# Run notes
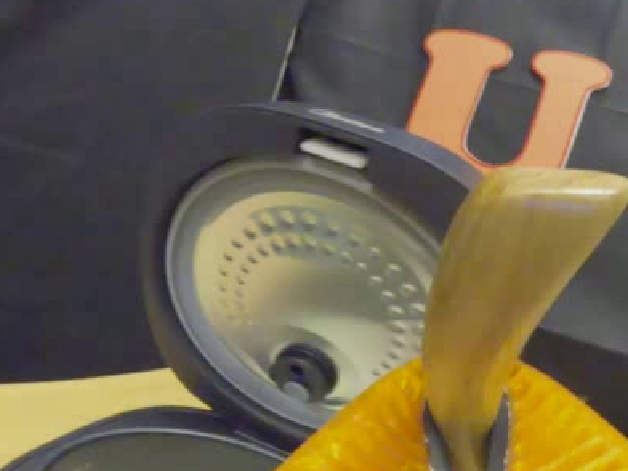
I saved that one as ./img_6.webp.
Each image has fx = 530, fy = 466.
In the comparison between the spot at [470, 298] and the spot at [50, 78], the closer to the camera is the spot at [470, 298].
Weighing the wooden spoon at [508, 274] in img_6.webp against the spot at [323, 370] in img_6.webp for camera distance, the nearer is the wooden spoon at [508, 274] in img_6.webp.
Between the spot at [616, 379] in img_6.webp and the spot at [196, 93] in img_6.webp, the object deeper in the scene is the spot at [196, 93] in img_6.webp.
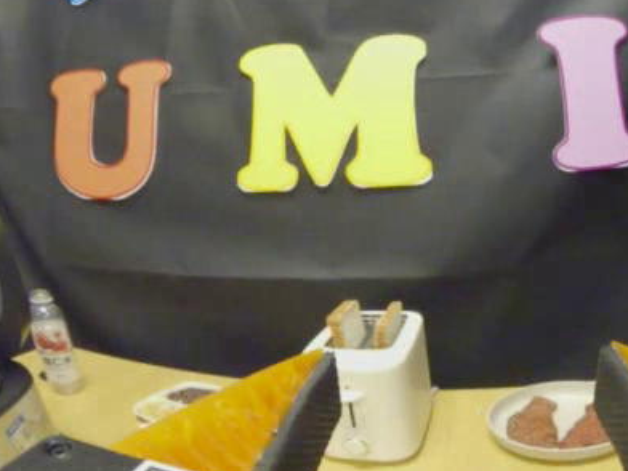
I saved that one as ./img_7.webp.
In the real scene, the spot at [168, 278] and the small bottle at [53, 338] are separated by 11 inches, point to point.
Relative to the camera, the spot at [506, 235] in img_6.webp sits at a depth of 4 inches.
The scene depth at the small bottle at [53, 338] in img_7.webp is 29 inches.
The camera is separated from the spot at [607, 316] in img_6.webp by 25 inches.
